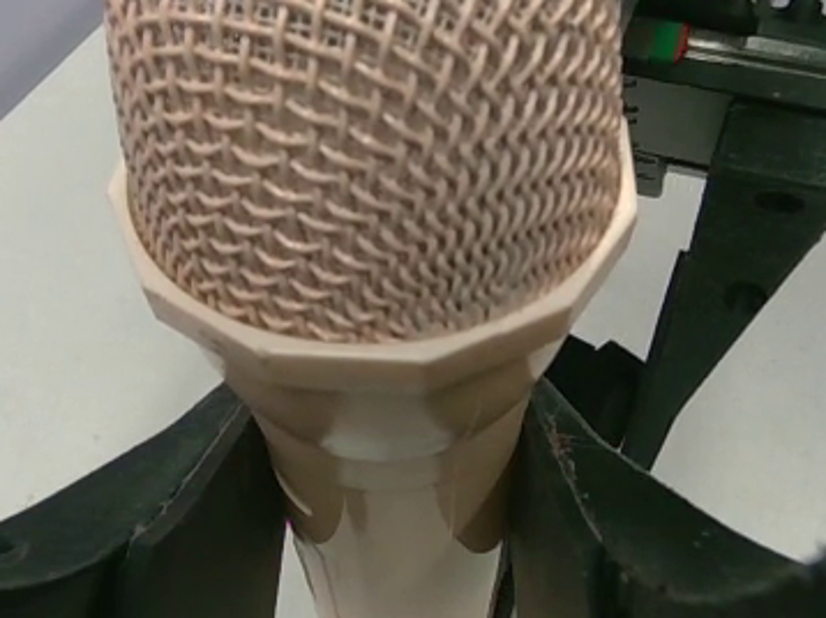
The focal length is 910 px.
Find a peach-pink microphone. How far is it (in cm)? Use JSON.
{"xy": [374, 185], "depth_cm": 6.3}
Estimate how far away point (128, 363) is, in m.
0.529
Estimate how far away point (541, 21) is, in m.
0.063
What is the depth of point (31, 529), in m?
0.080
